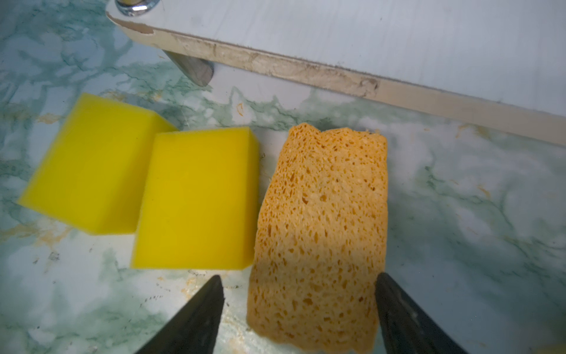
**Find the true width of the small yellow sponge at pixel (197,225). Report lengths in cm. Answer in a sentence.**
The small yellow sponge at pixel (197,225) is approximately 7.5 cm in width.

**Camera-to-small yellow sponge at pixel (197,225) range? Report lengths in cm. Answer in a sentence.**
In this image, the depth of the small yellow sponge at pixel (197,225) is roughly 12.2 cm.

